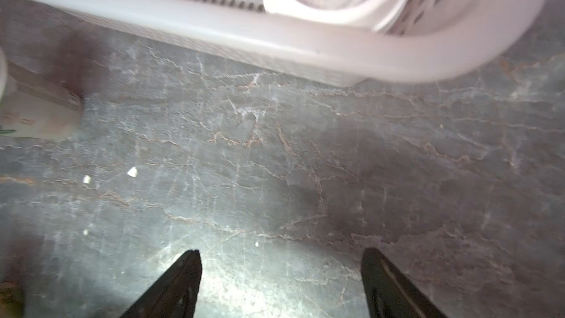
Camera depth of the Chobani cup at column 23, row 106 relative to the pale perforated plastic basket at column 470, row 3: farther.
Keeping the gripper fixed, to line up with it the pale perforated plastic basket at column 470, row 3 would have to be pushed in this view to the left.
Sliding the pale perforated plastic basket at column 470, row 3 over to the Chobani cup at column 23, row 106 would move it in the image in this vertical direction: down.
